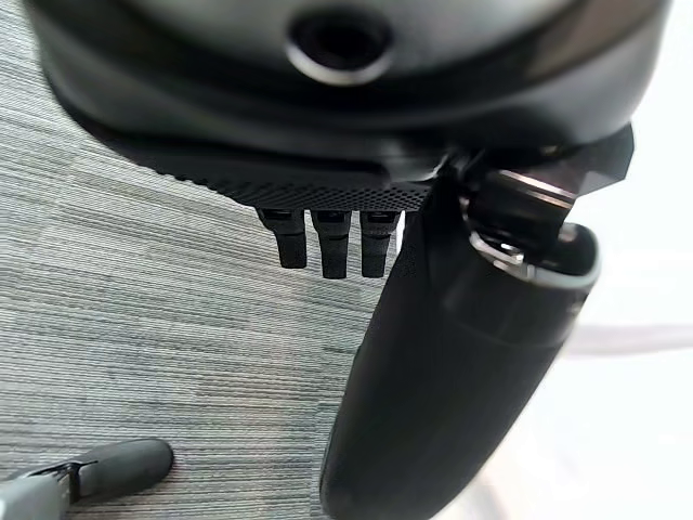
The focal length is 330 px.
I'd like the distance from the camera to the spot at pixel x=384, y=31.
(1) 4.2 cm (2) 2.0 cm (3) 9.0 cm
(1) 4.2 cm
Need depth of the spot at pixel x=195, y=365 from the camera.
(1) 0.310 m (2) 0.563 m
(2) 0.563 m
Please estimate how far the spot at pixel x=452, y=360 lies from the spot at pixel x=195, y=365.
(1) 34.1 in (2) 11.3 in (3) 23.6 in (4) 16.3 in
(3) 23.6 in
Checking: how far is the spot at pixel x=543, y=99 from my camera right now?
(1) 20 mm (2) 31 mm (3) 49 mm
(3) 49 mm
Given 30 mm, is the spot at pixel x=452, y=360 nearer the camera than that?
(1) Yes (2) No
(2) No
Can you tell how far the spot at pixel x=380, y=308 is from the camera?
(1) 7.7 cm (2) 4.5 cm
(1) 7.7 cm
